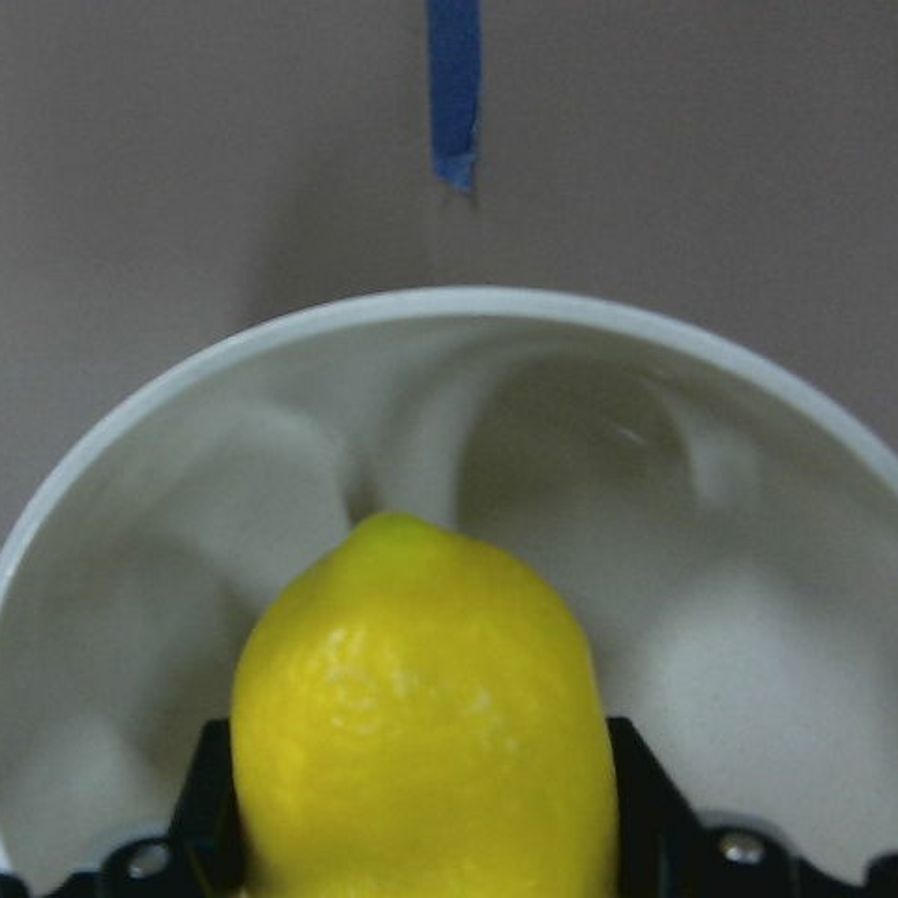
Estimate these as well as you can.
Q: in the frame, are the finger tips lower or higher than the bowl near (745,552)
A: lower
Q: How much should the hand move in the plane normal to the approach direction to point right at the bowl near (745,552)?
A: right 68 millimeters, then up 34 millimeters
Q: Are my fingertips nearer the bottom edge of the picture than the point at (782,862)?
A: no
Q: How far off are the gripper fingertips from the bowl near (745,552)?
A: approximately 79 millimeters
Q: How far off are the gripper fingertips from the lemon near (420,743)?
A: approximately 35 millimeters
